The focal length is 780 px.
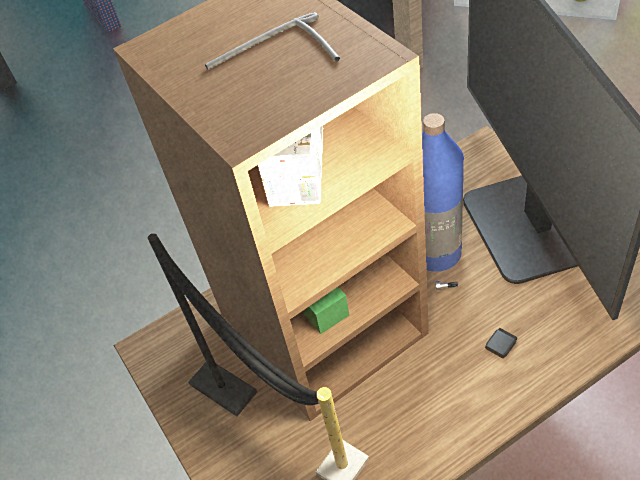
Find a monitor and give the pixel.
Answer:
[554, 152]

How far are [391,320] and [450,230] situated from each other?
0.575 feet

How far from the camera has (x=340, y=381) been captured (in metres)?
1.221

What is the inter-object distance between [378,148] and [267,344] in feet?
1.172

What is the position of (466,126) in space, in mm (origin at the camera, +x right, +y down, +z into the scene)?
(473, -366, 2524)

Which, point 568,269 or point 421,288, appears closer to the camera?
point 421,288

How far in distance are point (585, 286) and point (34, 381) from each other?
1505 mm

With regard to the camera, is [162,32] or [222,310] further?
[222,310]

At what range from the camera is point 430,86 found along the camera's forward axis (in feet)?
8.746

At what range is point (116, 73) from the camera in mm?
2933

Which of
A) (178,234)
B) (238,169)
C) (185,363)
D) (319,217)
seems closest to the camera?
(238,169)

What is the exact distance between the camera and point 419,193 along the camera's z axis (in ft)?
3.284

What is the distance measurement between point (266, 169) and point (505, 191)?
27.05 inches

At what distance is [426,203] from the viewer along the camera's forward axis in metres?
1.212

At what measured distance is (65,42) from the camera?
122.09 inches

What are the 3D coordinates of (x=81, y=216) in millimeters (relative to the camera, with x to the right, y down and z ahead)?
(-760, -75, 2491)

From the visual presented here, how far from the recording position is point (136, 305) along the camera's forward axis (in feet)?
7.354

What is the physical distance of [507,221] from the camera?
1.381m
